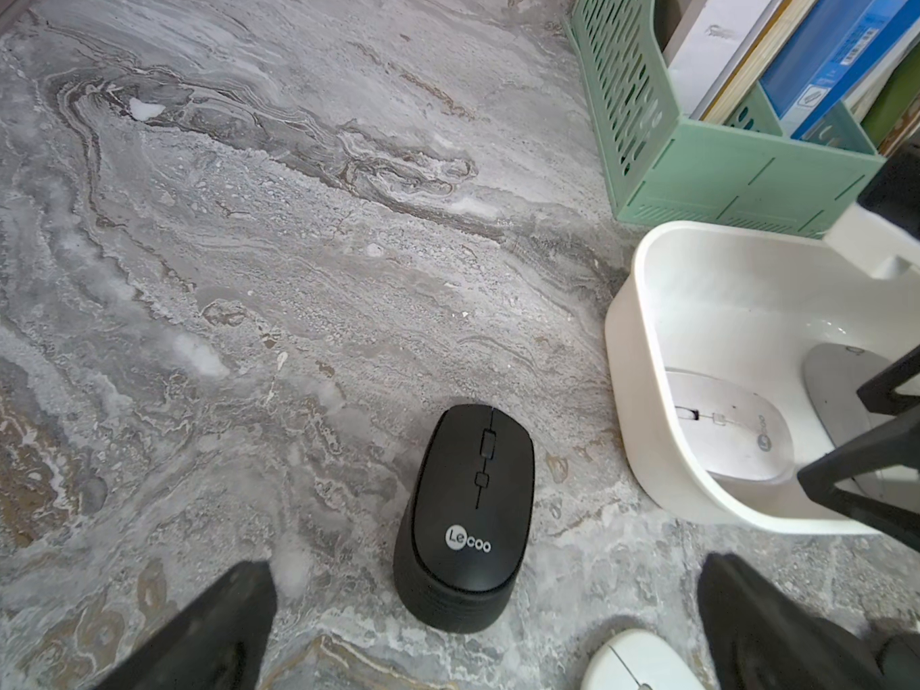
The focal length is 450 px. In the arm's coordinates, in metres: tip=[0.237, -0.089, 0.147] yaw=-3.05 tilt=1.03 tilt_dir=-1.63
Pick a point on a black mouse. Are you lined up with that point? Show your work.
Black mouse: pixel (464, 530)
Going straight down, the gripper lands at: (423, 589)
Gap right in the picture: about 0.015 m
Gap up in the picture: about 0.021 m
Picture right, in the arm's axes = (cos(yaw), sin(yaw)) = (cos(-3.05), sin(-3.05)) = (-0.996, -0.091)
Picture up, in the arm's axes = (-sin(yaw), cos(yaw)) = (0.091, -0.996)
Move = gap right * picture right + gap up * picture up = 0.015 * (-0.996, -0.091) + 0.021 * (0.091, -0.996) = (-0.013, -0.022) m
Goal = tip + move = (0.237, -0.089) + (-0.013, -0.022) = (0.224, -0.111) m
Length of the move = sqrt((-0.013)^2 + (-0.022)^2) = 0.026 m
Lined up (within 0.02 m)? 0.026 >= 0.02, so no
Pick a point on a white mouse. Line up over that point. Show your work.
White mouse: pixel (639, 676)
Going straight down, the gripper lands at: (423, 589)
Gap right in the picture: about 0.098 m
Gap up in the picture: about -0.030 m
Picture right, in the arm's axes = (cos(yaw), sin(yaw)) = (cos(-3.05), sin(-3.05)) = (-0.996, -0.091)
Picture up, in the arm's axes = (-sin(yaw), cos(yaw)) = (0.091, -0.996)
Move = gap right * picture right + gap up * picture up = 0.098 * (-0.996, -0.091) + (-0.030) * (0.091, -0.996) = (-0.100, 0.021) m
Goal = tip + move = (0.237, -0.089) + (-0.100, 0.021) = (0.137, -0.068) m
Length of the move = sqrt((-0.100)^2 + 0.021^2) = 0.102 m
Lined up to begin with (within 0.02 m)? 0.102 >= 0.02, so no
